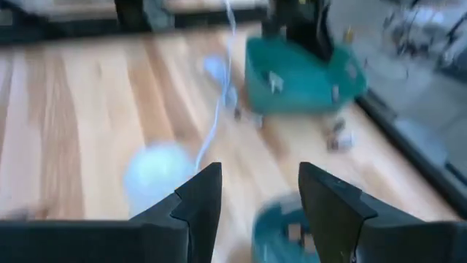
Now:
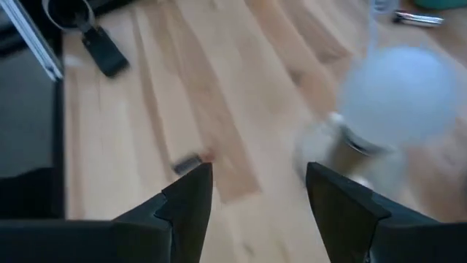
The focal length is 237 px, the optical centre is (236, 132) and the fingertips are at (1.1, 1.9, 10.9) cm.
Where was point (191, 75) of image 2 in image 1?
[53, 131]
